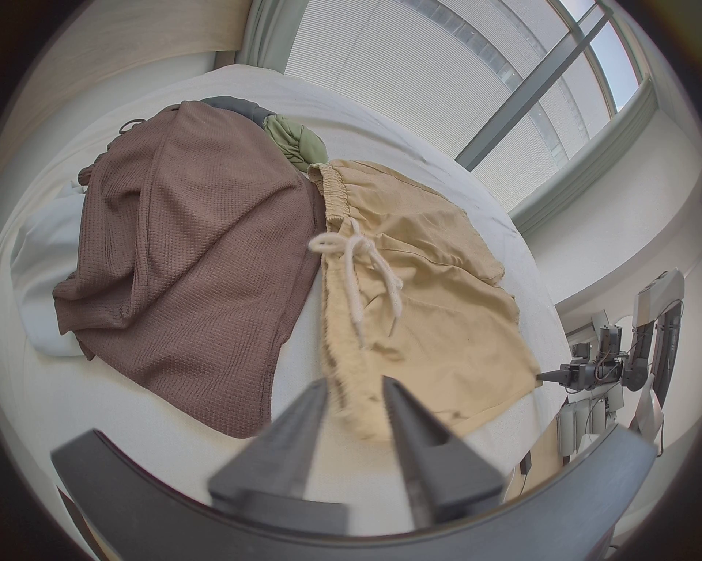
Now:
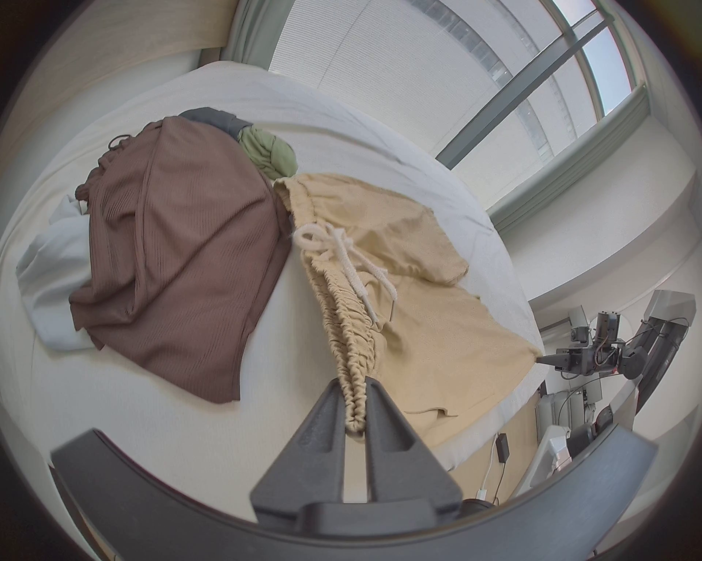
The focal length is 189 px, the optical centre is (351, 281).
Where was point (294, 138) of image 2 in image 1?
[319, 132]
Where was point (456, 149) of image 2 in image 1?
[472, 153]
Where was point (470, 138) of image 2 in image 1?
[488, 138]
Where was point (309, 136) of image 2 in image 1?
[334, 132]
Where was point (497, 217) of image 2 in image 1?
[518, 221]
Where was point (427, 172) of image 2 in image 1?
[450, 173]
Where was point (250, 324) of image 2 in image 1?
[283, 332]
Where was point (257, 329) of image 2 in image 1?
[291, 338]
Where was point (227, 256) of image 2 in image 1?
[253, 247]
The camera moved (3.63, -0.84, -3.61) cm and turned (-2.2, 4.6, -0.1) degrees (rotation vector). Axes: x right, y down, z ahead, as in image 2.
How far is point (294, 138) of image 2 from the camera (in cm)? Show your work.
Match in image 1: (319, 132)
Lens distortion: too large to triangulate
Estimated depth ≈ 37.0 cm
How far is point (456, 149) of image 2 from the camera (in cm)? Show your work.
Match in image 1: (472, 153)
Lens distortion: too large to triangulate
Estimated depth ≈ 111.4 cm
